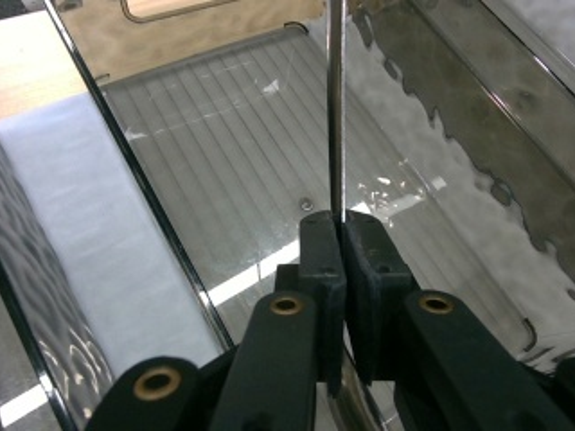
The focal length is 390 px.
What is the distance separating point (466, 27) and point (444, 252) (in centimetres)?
12.4

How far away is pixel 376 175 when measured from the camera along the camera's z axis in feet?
0.768

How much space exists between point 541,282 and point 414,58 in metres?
0.132

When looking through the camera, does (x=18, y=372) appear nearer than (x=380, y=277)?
No

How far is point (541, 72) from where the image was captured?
187 mm

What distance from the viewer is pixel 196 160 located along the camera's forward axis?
22.0cm

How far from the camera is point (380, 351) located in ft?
0.251

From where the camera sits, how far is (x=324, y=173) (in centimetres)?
22.9

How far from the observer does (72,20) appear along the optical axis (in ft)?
0.656

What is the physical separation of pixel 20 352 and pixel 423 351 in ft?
0.577

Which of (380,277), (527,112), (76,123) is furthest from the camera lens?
(76,123)

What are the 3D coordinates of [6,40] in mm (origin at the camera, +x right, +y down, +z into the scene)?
(-166, -104, 238)

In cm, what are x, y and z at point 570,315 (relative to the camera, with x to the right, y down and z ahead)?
(13.7, 4.8, 18.1)

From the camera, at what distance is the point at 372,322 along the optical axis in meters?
0.075

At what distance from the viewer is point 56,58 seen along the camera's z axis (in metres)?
0.238

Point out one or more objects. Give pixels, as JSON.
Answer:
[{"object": "thin metal rod", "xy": [335, 108]}]

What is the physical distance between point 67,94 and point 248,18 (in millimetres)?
120

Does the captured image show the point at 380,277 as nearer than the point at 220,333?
Yes
